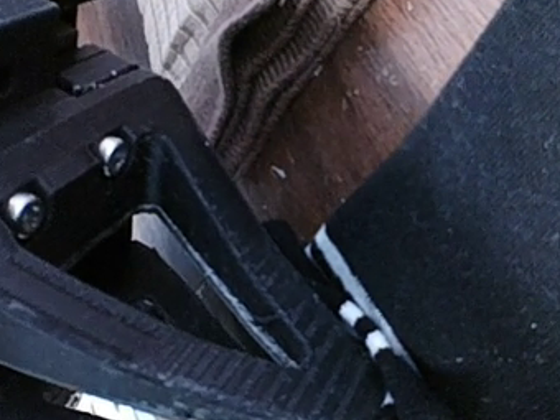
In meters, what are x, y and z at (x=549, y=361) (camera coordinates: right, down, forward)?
(0.039, 0.023, 0.073)

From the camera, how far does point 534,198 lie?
76mm

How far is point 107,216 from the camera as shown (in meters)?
0.098

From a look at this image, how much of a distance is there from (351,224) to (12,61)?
69 mm

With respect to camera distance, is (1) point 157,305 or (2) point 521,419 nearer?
(2) point 521,419

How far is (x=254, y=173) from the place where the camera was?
5.17 inches

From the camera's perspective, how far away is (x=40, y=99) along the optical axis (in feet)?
0.318

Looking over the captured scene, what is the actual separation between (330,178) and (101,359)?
0.192ft

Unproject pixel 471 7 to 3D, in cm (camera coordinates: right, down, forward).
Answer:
(3.1, -3.4, 8.5)

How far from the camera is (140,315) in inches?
3.08

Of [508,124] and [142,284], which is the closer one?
[508,124]

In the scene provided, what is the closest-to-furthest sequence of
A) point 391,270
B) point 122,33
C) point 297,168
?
1. point 391,270
2. point 297,168
3. point 122,33

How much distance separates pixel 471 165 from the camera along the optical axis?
85 mm

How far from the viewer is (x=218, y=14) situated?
132mm

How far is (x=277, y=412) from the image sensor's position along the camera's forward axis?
0.256 ft

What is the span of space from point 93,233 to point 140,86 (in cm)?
3.0

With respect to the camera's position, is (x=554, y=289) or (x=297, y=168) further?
(x=297, y=168)

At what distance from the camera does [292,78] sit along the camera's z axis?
11.5 cm

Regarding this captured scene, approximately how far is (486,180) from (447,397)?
3.7cm

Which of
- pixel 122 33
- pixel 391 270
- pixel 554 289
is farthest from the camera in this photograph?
pixel 122 33

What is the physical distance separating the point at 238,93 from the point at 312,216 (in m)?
0.032

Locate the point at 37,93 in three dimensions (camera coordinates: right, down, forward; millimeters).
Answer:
(-46, -22, 98)
